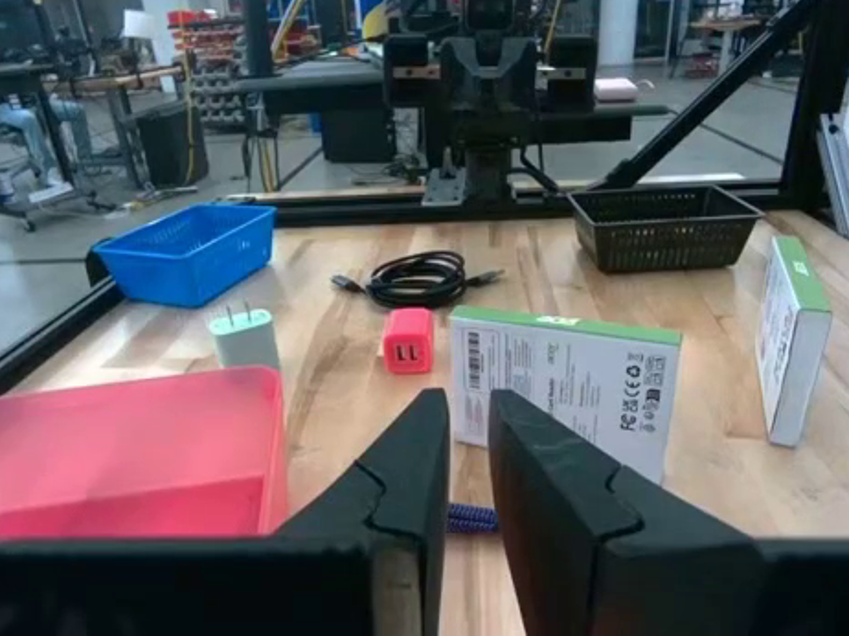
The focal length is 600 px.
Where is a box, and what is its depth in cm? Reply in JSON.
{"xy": [796, 307], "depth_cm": 30.6}
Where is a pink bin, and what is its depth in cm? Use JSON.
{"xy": [142, 458], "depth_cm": 36.7}
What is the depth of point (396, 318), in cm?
46.4
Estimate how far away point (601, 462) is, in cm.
7.5
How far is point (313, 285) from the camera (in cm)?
60.3
